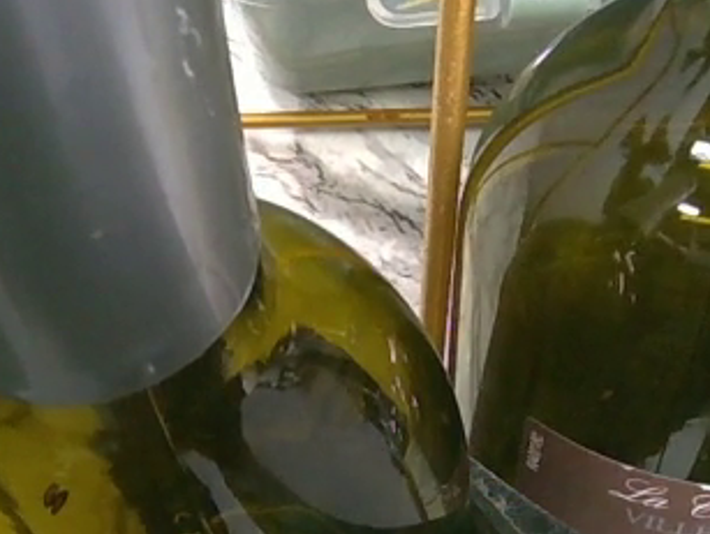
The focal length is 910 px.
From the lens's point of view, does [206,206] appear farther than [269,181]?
No

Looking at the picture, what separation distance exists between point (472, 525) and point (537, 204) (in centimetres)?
4.4

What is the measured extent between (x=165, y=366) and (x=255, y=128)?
218 mm

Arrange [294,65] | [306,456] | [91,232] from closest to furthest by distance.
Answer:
[91,232], [306,456], [294,65]

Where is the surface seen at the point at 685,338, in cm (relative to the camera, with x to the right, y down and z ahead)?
(4.1, 0.9, 12.0)

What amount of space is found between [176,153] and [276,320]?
28 millimetres

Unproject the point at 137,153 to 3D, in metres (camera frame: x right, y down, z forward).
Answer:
(-0.017, -0.009, 0.072)

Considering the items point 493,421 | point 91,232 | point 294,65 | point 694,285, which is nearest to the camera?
point 91,232

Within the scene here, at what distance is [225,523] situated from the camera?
94mm

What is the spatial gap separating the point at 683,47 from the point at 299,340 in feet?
0.197

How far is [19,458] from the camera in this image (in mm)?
89

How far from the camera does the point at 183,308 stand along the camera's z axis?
0.085 metres

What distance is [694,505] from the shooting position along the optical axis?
12.8 cm

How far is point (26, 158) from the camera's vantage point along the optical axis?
6.7cm

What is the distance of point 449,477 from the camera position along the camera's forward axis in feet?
0.370

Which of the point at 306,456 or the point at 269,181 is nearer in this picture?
the point at 306,456

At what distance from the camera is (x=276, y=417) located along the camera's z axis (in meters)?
0.096

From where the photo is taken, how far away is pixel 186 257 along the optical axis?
0.082 metres

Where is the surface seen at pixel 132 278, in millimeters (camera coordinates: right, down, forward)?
(-20, 1, 79)

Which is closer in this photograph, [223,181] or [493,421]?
[223,181]

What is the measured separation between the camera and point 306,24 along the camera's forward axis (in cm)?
22.3

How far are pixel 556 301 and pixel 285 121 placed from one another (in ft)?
0.605

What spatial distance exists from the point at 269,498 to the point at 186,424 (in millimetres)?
12
